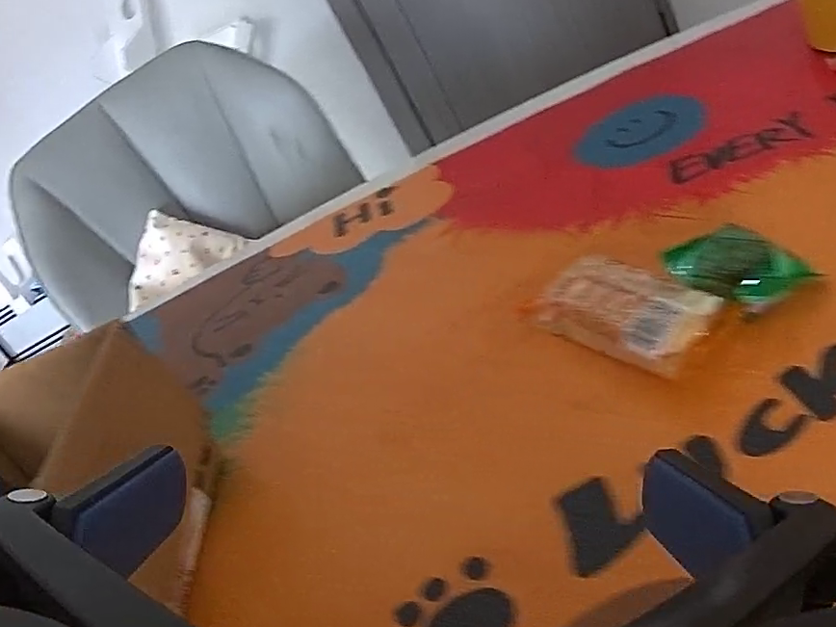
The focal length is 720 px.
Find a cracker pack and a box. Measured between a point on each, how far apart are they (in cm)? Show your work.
Cracker pack: pixel (626, 311), depth ≈ 29.1 cm
Box: pixel (82, 427), depth ≈ 28.1 cm
Gap in the image plane ≈ 23.6 cm
Depth gap = 29.1 − 28.1 = 1.0 cm
Distance = √(gap in the image plane² + depth gap²) = √(23.6² + 1.0²) = 23.6 cm
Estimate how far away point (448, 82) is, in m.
1.976
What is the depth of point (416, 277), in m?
0.445
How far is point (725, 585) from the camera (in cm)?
6.8
